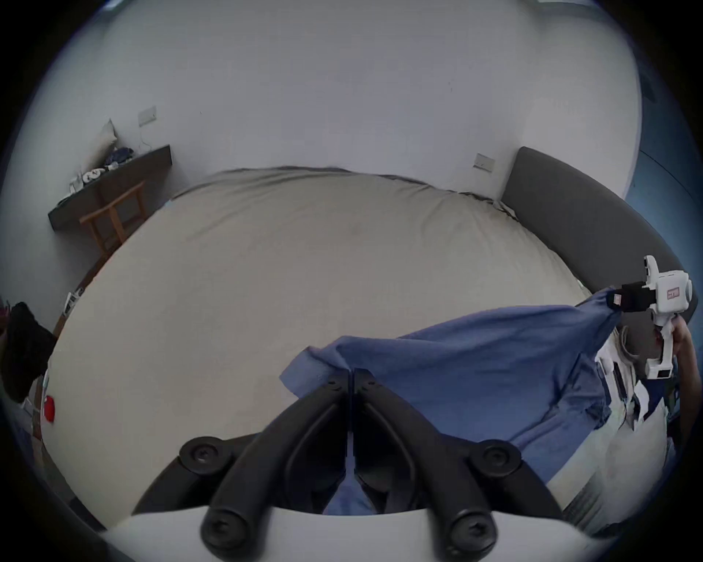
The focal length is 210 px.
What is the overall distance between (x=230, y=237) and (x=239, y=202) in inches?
9.87

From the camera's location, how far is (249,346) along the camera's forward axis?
283mm

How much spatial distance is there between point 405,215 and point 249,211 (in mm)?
535

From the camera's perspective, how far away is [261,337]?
299 millimetres

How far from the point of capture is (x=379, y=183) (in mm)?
971

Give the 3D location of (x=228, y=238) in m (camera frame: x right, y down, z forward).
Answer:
(-0.322, -0.112, 0.475)

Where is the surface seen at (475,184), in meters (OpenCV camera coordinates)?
(0.850, -0.670, 1.170)

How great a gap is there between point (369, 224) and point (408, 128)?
0.791m

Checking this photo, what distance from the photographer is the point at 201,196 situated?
2.213 ft

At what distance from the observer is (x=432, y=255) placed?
0.535 metres

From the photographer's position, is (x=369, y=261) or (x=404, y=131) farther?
(x=404, y=131)

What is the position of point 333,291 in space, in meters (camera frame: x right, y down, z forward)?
(-0.036, 0.019, 0.391)

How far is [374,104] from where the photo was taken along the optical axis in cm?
82.8

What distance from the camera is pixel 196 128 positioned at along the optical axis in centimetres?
74.7

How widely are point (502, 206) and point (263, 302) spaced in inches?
60.70

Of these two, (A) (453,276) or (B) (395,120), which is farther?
(B) (395,120)

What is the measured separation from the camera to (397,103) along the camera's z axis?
824 millimetres

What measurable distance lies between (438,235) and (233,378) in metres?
0.662

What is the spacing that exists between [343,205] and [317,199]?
103mm

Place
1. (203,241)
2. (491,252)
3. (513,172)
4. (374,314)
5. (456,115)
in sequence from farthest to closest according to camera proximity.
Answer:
1. (513,172)
2. (456,115)
3. (491,252)
4. (203,241)
5. (374,314)

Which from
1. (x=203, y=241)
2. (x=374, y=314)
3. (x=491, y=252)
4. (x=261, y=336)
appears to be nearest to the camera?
(x=261, y=336)

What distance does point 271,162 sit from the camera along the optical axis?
0.998 meters

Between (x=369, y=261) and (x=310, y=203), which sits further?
(x=310, y=203)
